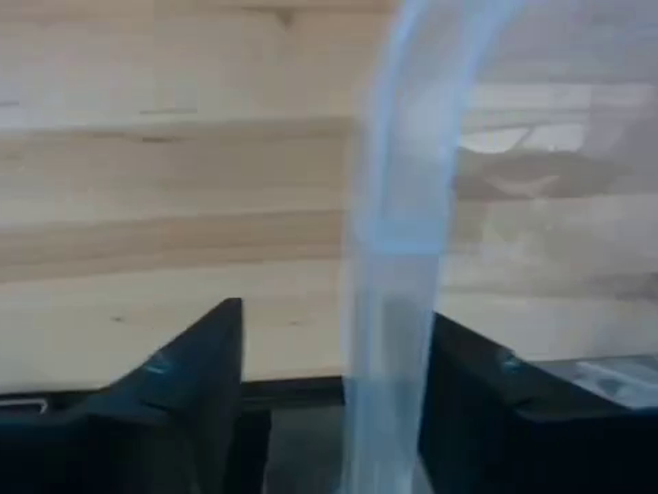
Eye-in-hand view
(1) Can you tell how far the spot at x=291, y=69 is from the camera? Round it. Spell it out.
Solution: Nineteen centimetres
(2) Can you tell how far the spot at x=591, y=58 is from the camera? Round it. Spell it out.
Solution: Twenty-one centimetres
(3) Measure the straight-line distance from the spot at x=402, y=183 to the spot at x=591, y=58. Round it. Spell it out.
Solution: Ten centimetres
(4) What depth would a depth sensor at the camera report for the spot at x=588, y=32? Round it. Spell it out.
Solution: Twenty-one centimetres
(5) I'd like the distance from the camera to the spot at x=82, y=148. Round it. Spell it out.
Solution: Nineteen centimetres
(6) Does the spot at x=402, y=183 lie beyond 50 centimetres of the camera? Return a boolean.
Solution: False
(7) Which object, the spot at x=45, y=89 or the spot at x=612, y=365, has more distance to the camera?
Solution: The spot at x=612, y=365
(8) Next, the distance between the spot at x=45, y=89 and the spot at x=82, y=148. Round it. Spell it out.
Solution: Three centimetres
